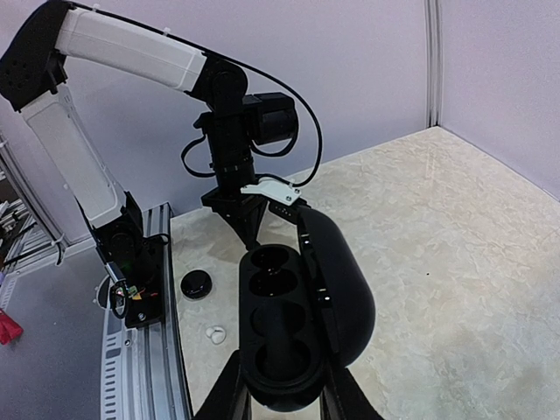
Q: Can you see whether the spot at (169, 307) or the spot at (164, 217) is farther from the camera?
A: Farther: the spot at (164, 217)
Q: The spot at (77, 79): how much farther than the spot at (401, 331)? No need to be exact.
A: It's 11 cm farther away.
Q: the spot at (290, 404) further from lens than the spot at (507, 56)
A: Nope
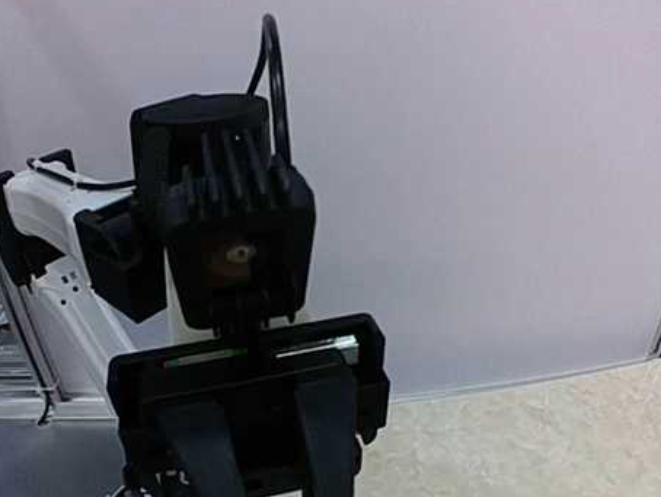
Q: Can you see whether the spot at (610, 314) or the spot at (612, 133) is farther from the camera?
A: Farther: the spot at (610, 314)
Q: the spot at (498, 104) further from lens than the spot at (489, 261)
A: Nope
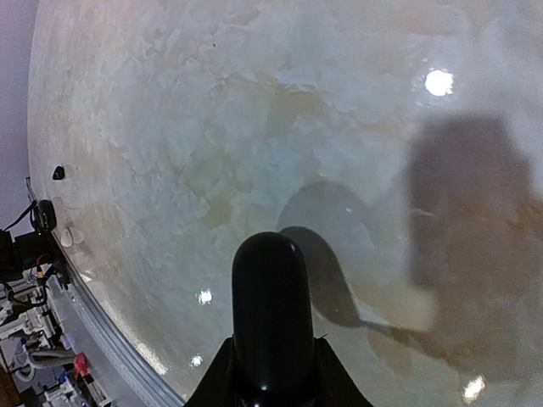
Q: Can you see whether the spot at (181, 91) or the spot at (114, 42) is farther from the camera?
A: Farther: the spot at (114, 42)
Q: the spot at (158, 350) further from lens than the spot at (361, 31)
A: Yep
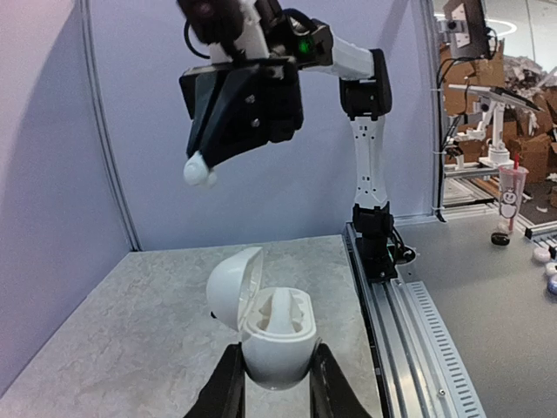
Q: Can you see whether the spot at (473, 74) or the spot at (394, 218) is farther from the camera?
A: Farther: the spot at (473, 74)
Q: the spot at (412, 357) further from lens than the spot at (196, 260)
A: Nope
